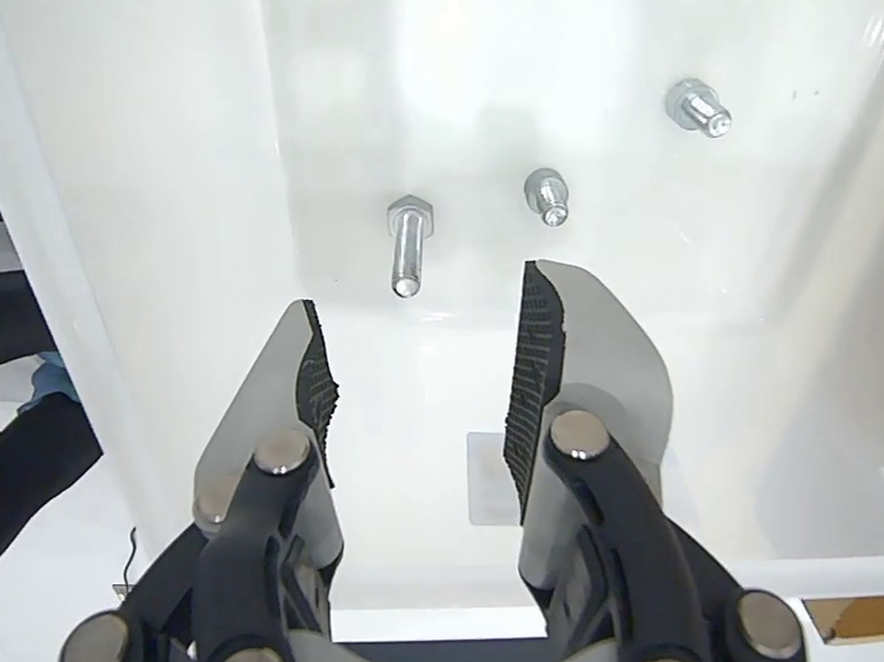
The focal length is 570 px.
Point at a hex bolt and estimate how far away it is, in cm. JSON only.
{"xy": [405, 249], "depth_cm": 17.3}
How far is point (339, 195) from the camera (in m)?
0.174
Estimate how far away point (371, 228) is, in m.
0.181
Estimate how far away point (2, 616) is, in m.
1.719
